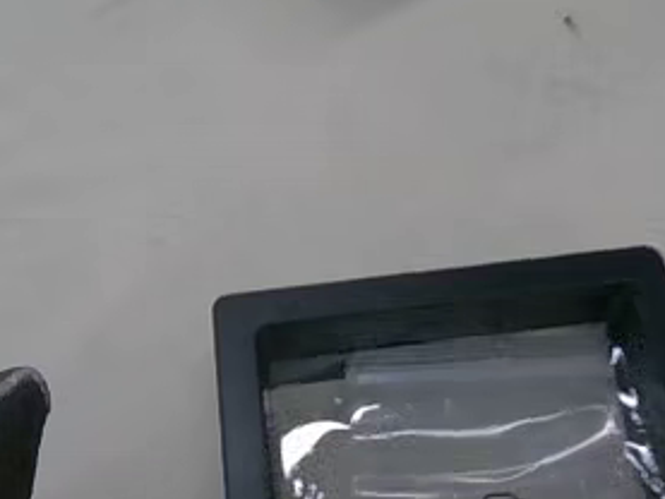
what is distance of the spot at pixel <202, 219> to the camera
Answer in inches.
I'd estimate 6.7 in.
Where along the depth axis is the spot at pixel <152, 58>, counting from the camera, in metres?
The camera is 0.197 m from the spot at pixel <152, 58>.
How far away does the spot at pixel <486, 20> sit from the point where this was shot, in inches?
The depth is 8.0 in.
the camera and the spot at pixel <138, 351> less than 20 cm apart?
yes
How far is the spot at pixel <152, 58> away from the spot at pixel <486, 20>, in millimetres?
Straight line: 70 mm.
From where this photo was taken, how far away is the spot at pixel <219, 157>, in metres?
I'd estimate 0.180 m.
